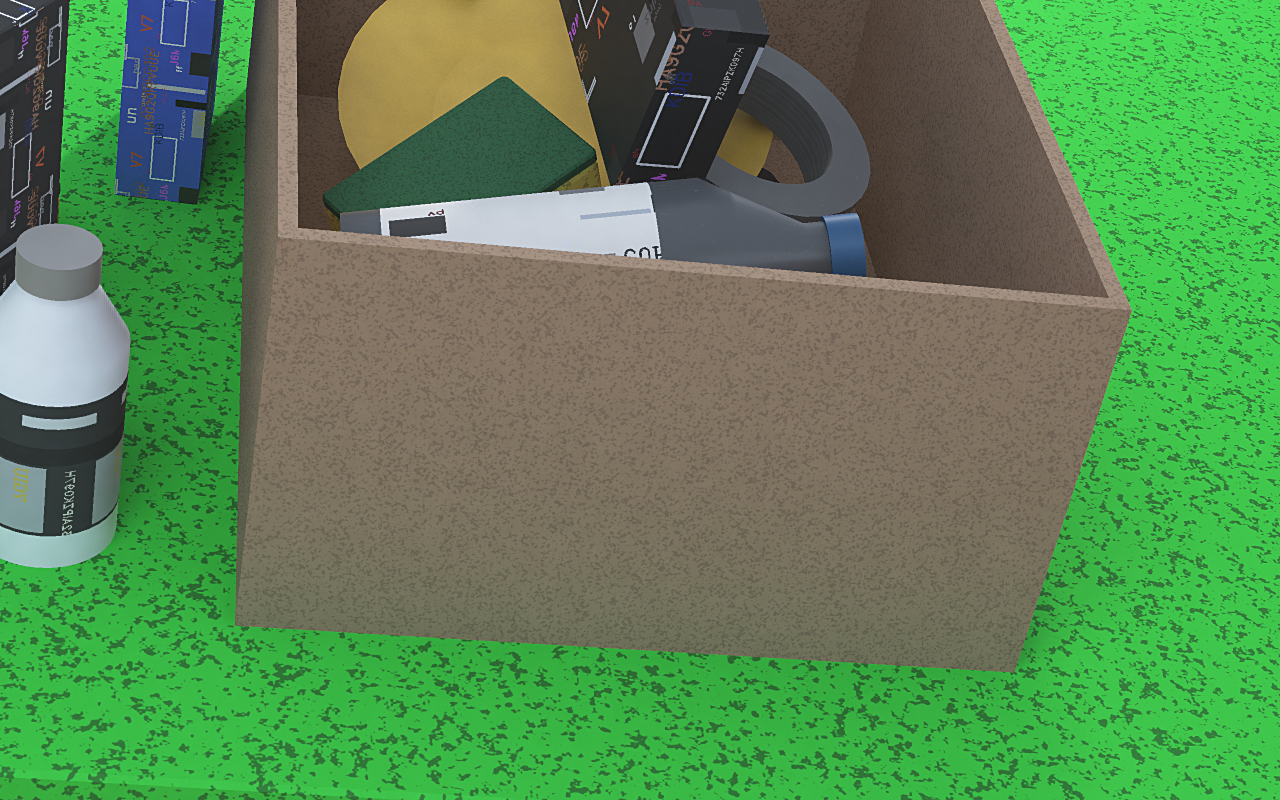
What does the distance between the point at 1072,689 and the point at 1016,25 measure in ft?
1.873

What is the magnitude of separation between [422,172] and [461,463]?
19.3cm

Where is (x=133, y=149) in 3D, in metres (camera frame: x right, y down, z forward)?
(-0.225, -0.111, 1.223)

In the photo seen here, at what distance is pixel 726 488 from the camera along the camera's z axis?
39.35 inches

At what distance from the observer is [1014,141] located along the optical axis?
3.596ft

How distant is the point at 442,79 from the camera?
4.036ft

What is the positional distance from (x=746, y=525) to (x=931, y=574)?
0.251ft

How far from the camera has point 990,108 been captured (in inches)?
44.51

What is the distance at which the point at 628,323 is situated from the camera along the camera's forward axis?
95.2 cm

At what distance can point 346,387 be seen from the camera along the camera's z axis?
0.956 meters

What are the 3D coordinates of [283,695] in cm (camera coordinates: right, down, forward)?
(-12.8, 10.6, 98.7)

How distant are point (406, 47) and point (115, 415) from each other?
294 millimetres

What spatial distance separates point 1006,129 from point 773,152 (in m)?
0.270

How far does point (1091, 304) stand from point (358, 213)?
27.4cm

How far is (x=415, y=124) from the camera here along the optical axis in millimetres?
1208

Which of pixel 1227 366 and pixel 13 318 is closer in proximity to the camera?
pixel 13 318

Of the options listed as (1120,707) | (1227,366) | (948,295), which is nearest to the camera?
(948,295)

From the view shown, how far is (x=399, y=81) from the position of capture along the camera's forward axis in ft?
3.999

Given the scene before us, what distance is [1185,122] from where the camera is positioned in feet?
4.835

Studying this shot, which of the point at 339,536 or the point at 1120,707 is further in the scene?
the point at 1120,707

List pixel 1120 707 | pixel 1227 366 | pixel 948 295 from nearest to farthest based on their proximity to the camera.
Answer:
pixel 948 295, pixel 1120 707, pixel 1227 366

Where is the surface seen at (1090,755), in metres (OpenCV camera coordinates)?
(0.169, 0.134, 1.035)
